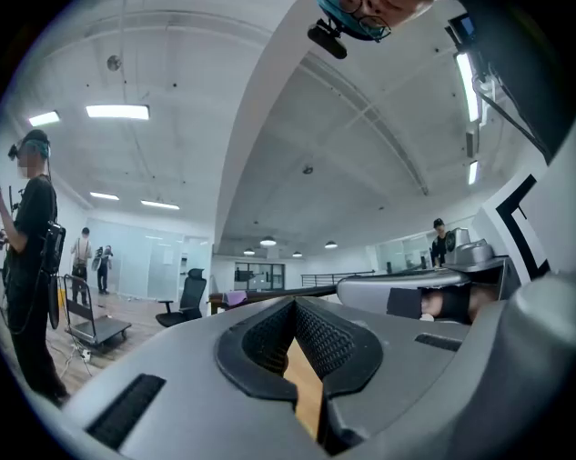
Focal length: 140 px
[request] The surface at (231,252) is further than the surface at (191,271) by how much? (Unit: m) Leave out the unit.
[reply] 3.86
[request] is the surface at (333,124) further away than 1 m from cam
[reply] yep
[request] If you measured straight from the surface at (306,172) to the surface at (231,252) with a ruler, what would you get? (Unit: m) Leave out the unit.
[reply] 4.89
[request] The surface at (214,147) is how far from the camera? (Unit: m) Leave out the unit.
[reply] 2.39
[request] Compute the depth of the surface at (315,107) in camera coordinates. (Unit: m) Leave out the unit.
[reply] 1.67
